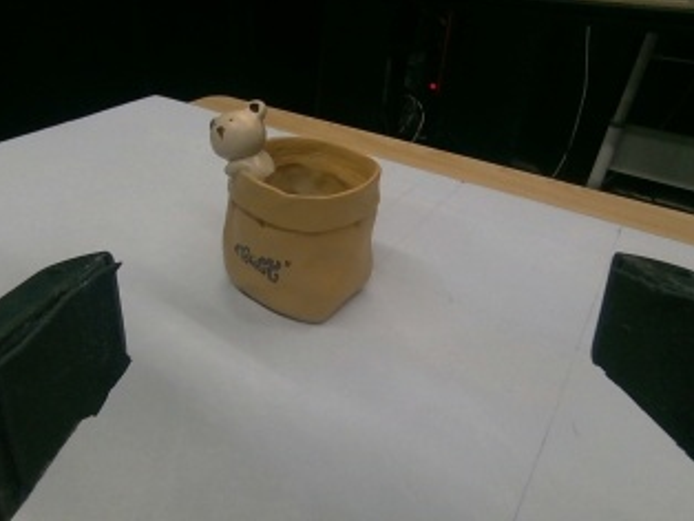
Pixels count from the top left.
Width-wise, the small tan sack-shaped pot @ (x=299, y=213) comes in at 8 cm.
